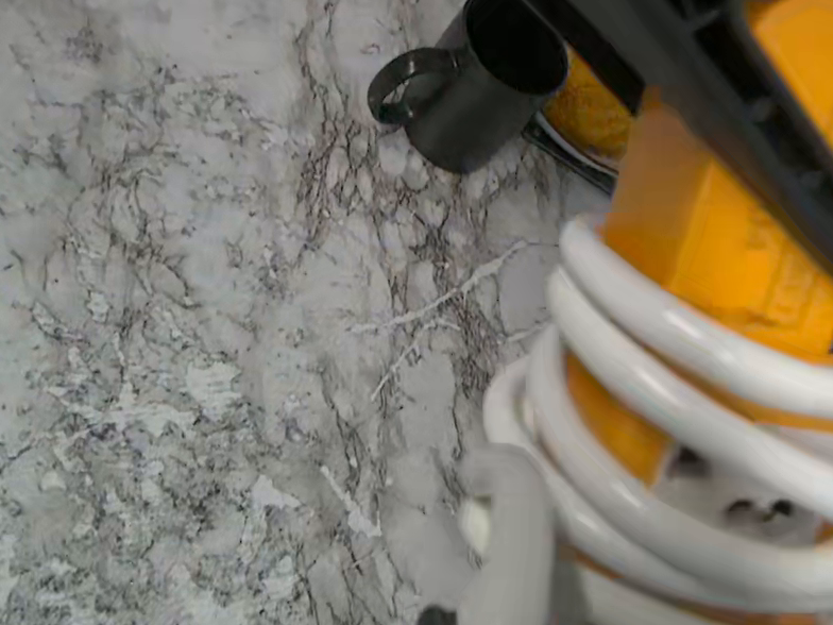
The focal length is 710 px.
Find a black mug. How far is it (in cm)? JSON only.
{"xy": [461, 93], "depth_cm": 45.4}
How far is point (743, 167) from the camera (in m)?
0.108
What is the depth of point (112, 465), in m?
0.340
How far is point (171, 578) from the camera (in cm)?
33.5
